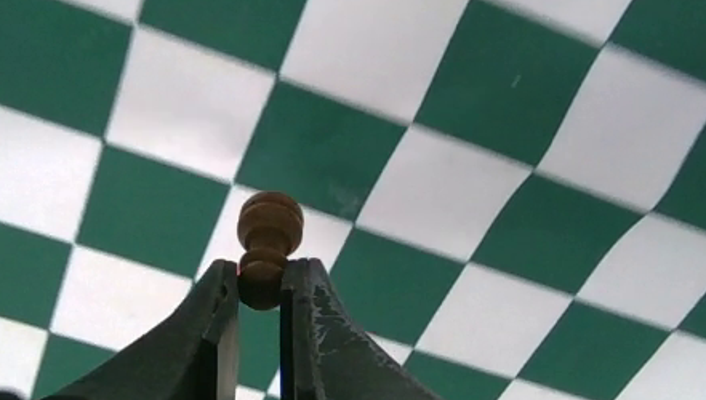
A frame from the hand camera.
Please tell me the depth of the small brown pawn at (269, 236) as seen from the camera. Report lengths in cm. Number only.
15.3
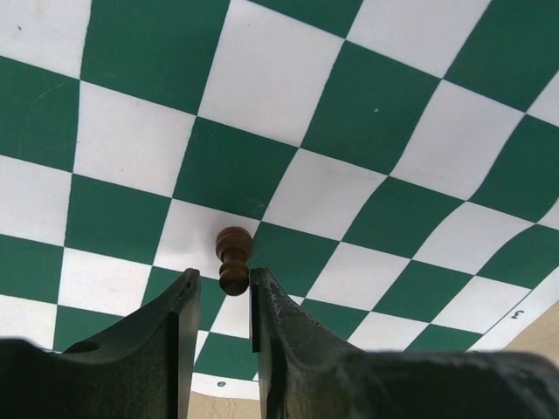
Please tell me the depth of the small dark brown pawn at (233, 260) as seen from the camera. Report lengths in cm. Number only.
14.6
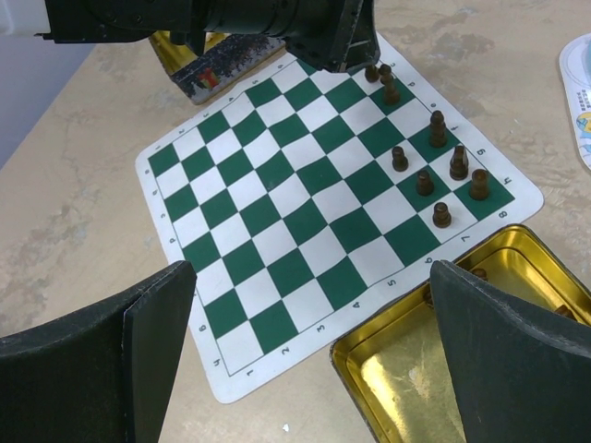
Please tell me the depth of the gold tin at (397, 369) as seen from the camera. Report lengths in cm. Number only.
31.0
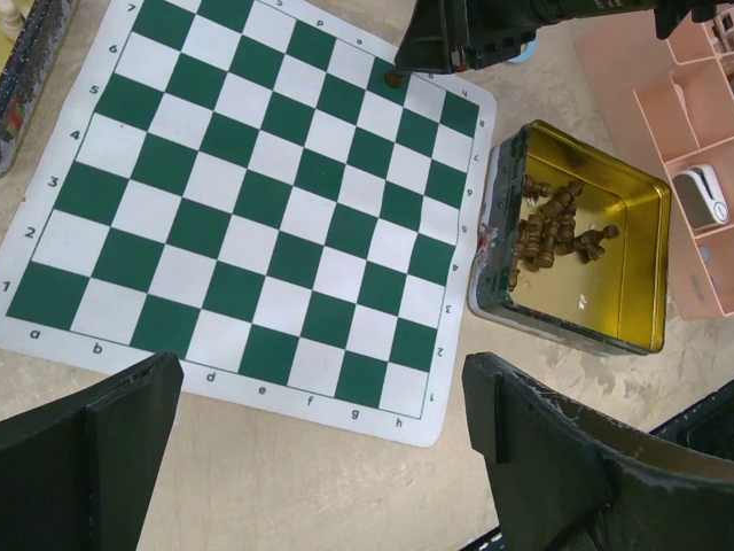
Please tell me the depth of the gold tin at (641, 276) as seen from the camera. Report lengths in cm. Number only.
47.6
